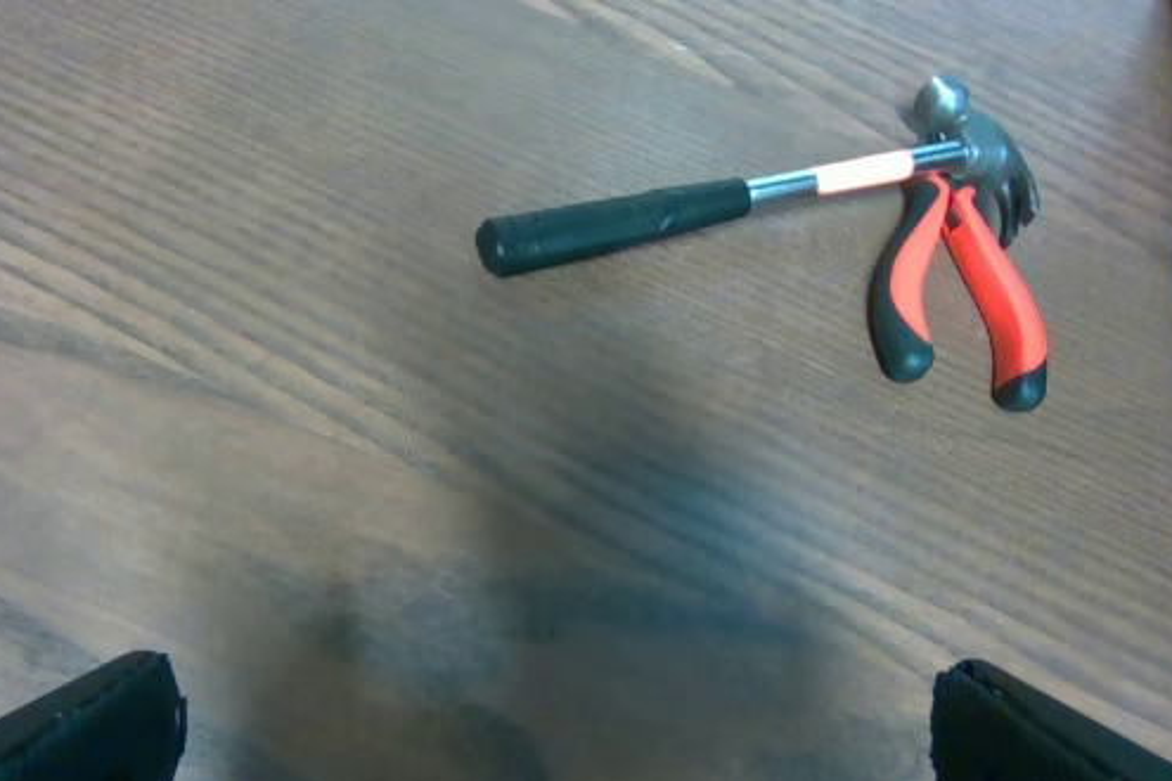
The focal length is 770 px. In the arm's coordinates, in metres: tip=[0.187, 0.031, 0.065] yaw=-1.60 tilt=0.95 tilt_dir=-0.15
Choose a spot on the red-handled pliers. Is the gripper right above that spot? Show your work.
Red-handled pliers: pixel (941, 211)
Spot straight below the gripper: (490, 753)
Offset right in the picture ≈ 0.134 m
Offset up in the picture ≈ 0.161 m
Picture right, in the arm's axes = (cos(yaw), sin(yaw)) = (cos(-1.60), sin(-1.60)) = (-0.029, -1.000)
Picture up, in the arm's axes = (-sin(yaw), cos(yaw)) = (1.000, -0.029)
Move = offset right × picture right + offset up × picture up = 0.134 × (-0.029, -1.000) + 0.161 × (1.000, -0.029) = (0.157, -0.139) m
New position = tip + move = (0.187, 0.031) + (0.157, -0.139) = (0.344, -0.108) m
Length of the move = √(0.157² + (-0.139)²) = 0.210 m
Lined up (within 0.02 m)? 0.210 ≥ 0.02, so no
